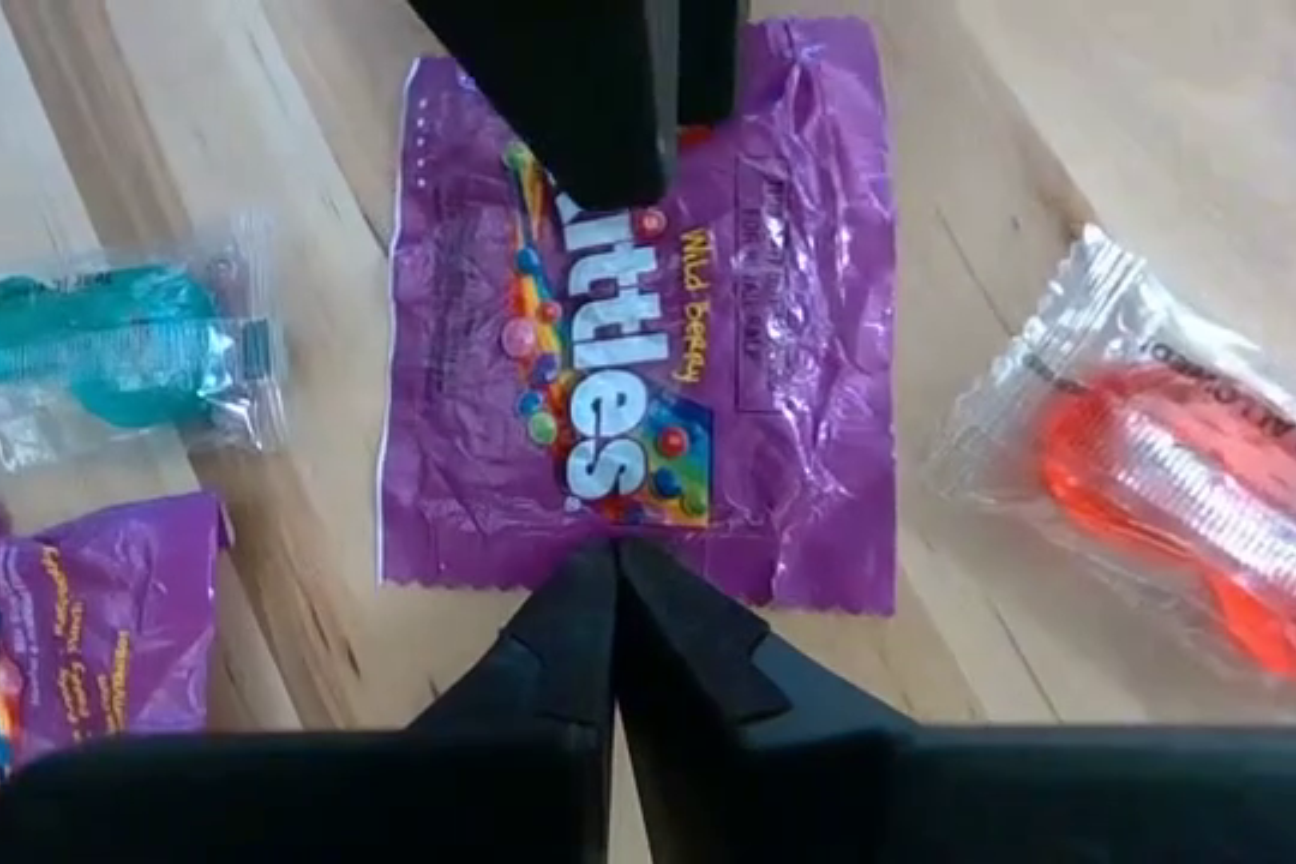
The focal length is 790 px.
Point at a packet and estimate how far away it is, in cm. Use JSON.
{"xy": [642, 361], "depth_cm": 10.9}
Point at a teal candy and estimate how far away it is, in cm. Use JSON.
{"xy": [44, 334], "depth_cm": 12.4}
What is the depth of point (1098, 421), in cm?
9.9
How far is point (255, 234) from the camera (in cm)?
12.5
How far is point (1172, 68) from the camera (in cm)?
10.0
